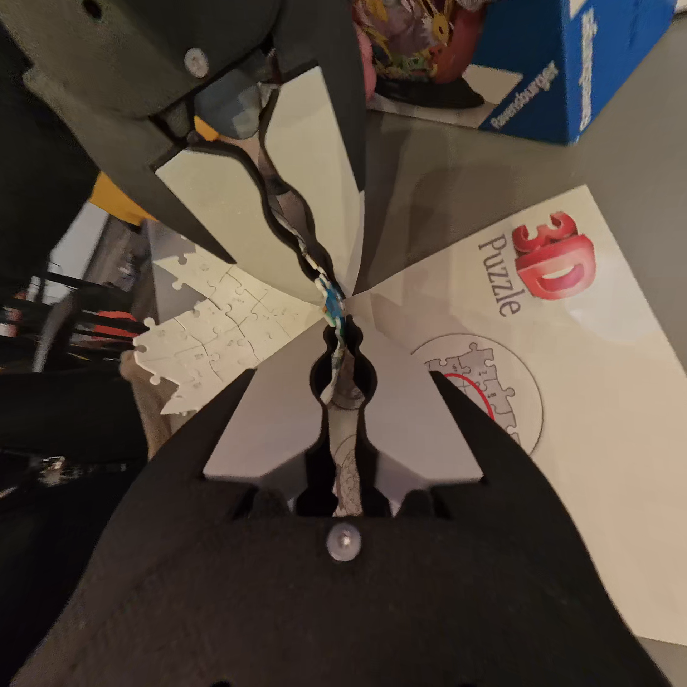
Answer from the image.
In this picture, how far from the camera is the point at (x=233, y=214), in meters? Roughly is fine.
About 0.11 m

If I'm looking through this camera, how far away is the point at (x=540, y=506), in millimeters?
About 59 mm

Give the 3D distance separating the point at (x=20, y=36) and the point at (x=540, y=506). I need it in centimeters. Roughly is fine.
About 16 cm

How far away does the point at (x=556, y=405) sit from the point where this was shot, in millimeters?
About 108 mm

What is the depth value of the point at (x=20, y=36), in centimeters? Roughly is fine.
About 7 cm

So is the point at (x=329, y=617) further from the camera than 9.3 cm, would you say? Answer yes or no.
No

